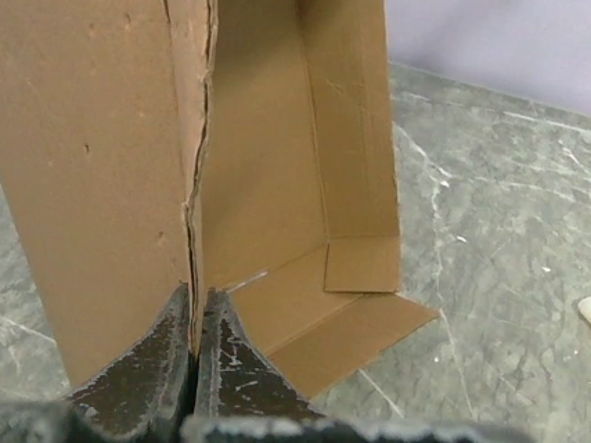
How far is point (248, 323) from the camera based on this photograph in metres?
0.425

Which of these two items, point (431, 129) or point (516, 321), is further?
point (431, 129)

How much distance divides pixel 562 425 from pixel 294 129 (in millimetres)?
262

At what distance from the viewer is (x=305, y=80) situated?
1.434 feet

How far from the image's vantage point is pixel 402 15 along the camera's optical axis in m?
0.772

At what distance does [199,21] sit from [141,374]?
0.260 feet

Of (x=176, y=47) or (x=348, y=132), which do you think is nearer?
(x=176, y=47)

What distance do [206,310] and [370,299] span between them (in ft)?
1.076

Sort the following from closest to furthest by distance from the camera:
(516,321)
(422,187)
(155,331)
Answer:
(155,331)
(516,321)
(422,187)

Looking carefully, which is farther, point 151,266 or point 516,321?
point 516,321

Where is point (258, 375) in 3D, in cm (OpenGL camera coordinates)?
(-0.6, -2.3, -9.0)

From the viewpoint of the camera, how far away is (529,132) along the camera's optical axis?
64.2 centimetres

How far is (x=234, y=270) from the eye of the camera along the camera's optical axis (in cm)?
44.6

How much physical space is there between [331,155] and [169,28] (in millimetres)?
330

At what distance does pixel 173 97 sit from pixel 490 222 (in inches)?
17.12

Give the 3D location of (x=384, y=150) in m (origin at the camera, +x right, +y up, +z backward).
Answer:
(0.063, 0.052, -0.444)

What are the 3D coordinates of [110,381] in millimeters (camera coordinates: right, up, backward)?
(-27, -24, -85)

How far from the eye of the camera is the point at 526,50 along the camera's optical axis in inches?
28.33

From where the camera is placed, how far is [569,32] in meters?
0.687

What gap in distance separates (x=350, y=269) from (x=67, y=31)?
13.06 inches

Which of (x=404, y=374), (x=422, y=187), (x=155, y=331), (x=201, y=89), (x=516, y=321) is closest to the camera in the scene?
(x=155, y=331)

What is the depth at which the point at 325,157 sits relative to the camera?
464mm

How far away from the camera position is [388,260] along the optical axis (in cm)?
45.9
